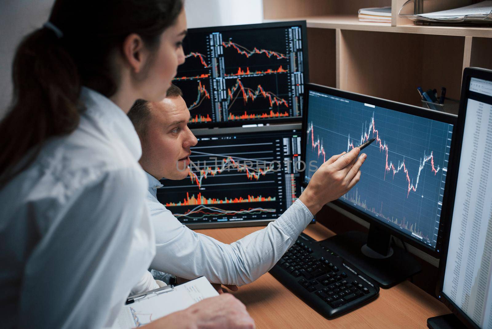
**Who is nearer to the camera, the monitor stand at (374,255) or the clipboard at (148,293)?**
the clipboard

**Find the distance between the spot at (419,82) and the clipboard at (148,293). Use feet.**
3.3 ft

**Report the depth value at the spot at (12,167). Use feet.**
3.6 ft

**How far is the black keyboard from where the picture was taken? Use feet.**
5.3 ft

